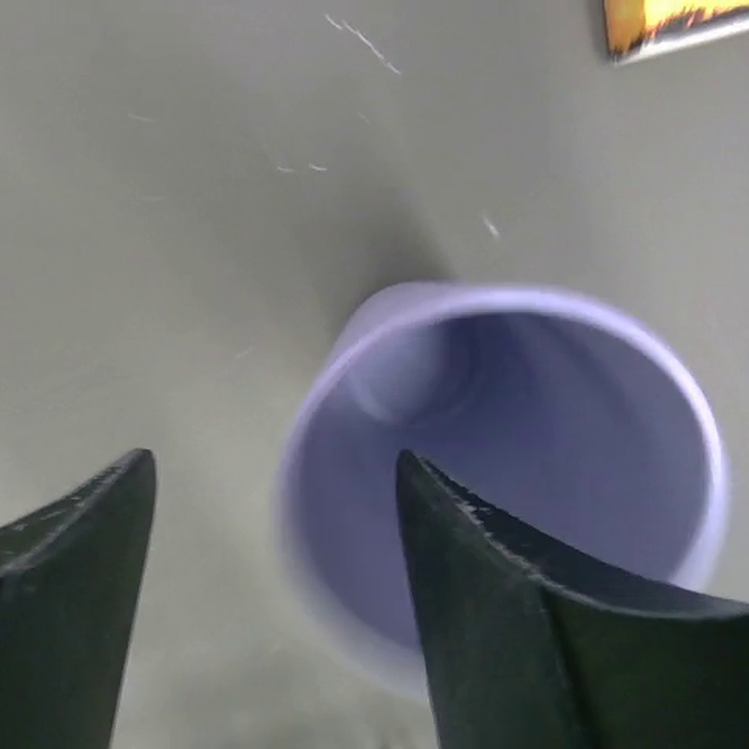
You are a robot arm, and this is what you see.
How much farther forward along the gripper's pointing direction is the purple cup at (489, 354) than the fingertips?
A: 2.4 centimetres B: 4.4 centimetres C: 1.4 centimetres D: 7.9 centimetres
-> D
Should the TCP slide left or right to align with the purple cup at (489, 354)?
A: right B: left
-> A
